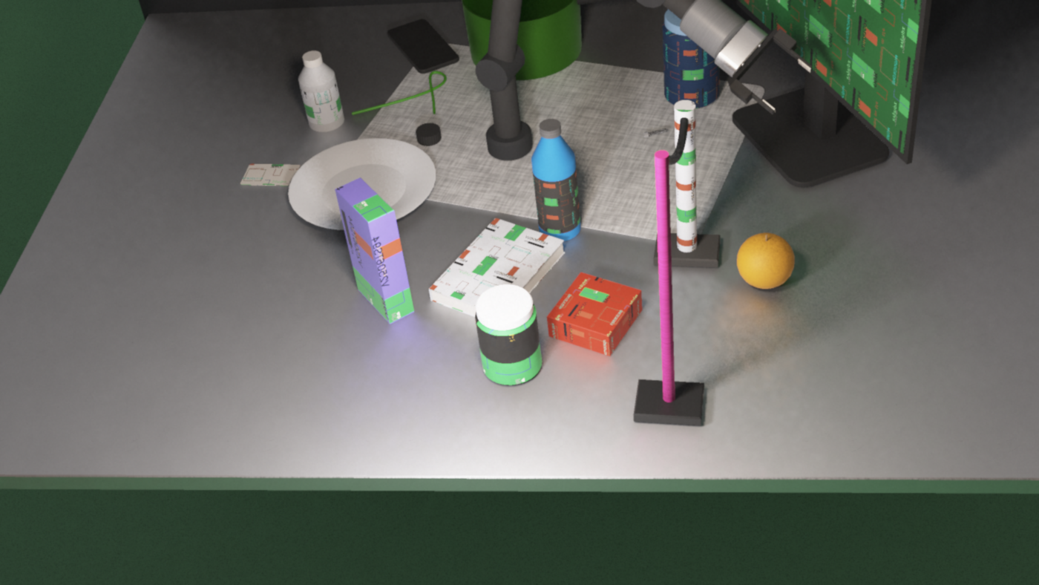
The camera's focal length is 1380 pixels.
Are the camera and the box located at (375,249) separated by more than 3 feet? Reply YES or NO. YES
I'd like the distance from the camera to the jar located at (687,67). approximately 7.1 feet
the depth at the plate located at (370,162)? approximately 7.2 feet
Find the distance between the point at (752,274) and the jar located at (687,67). approximately 1.5 feet
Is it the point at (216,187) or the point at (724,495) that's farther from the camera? the point at (724,495)
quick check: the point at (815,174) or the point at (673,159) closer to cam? the point at (673,159)
